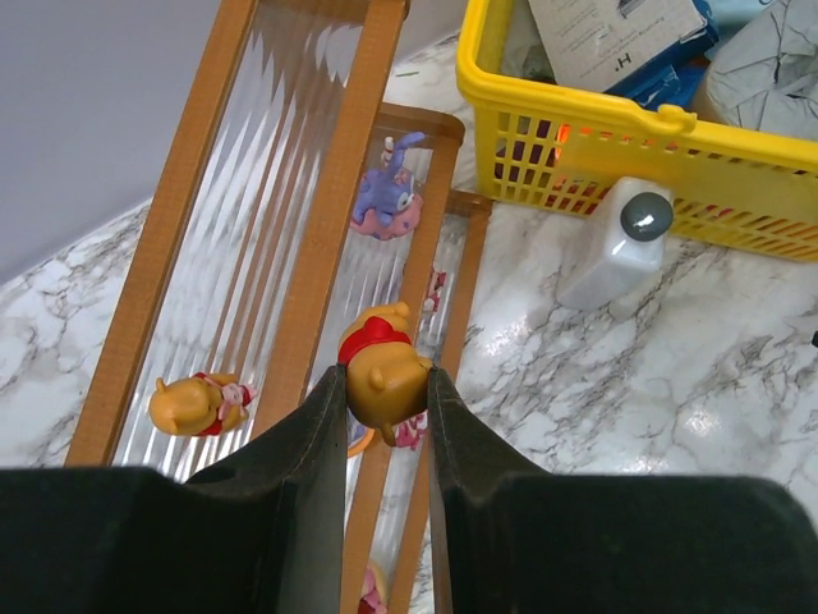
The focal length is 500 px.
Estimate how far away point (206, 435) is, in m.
0.22
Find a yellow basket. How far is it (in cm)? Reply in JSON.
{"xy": [575, 113], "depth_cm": 32.9}
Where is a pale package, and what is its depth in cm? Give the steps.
Pixel: (601, 32)
Edge pixels: (547, 55), (699, 55)
Apparent size = 699 − 547 = 152 px
Real size ≈ 12.4 cm
Distance from the camera = focal length × real size ÷ apparent size = 500 × 12.4 ÷ 152 = 40.8 cm
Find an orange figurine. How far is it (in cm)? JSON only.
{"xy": [200, 403], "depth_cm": 20.5}
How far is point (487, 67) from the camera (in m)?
0.41
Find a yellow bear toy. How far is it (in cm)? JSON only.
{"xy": [381, 358], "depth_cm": 13.9}
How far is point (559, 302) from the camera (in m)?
0.54
